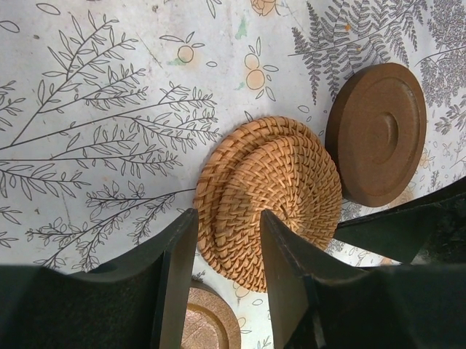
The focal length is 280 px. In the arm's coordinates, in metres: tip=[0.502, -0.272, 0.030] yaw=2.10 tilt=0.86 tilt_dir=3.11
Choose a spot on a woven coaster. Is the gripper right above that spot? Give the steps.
Woven coaster: at (288, 177)
Where the gripper would land: (224, 212)
Gap right in the picture ≈ 0.041 m
Gap up in the picture ≈ 0.015 m
Picture right, in the arm's axes = (cos(yaw), sin(yaw)) = (cos(2.10), sin(2.10)) = (-0.505, 0.863)
Picture up, in the arm's axes = (-sin(yaw), cos(yaw)) = (-0.863, -0.505)
Move = gap right × picture right + gap up × picture up = 0.041 × (-0.505, 0.863) + 0.015 × (-0.863, -0.505) = (-0.034, 0.028) m
Goal = tip + move = (0.502, -0.272) + (-0.034, 0.028) = (0.468, -0.244) m
Length of the move = √((-0.034)² + 0.028²) = 0.044 m
Lined up (within 0.02 m)? 0.044 ≥ 0.02, so no
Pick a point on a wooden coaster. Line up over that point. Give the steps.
Wooden coaster: at (376, 127)
Where the gripper would land: (224, 212)
Gap right in the picture ≈ 0.134 m
Gap up in the picture ≈ 0.045 m
Picture right, in the arm's axes = (cos(yaw), sin(yaw)) = (cos(2.10), sin(2.10)) = (-0.505, 0.863)
Picture up, in the arm's axes = (-sin(yaw), cos(yaw)) = (-0.863, -0.505)
Move = gap right × picture right + gap up × picture up = 0.134 × (-0.505, 0.863) + 0.045 × (-0.863, -0.505) = (-0.107, 0.093) m
Goal = tip + move = (0.502, -0.272) + (-0.107, 0.093) = (0.395, -0.179) m
Length of the move = √((-0.107)² + 0.093²) = 0.142 m
Lined up already (within 0.02 m)? 0.142 ≥ 0.02, so no
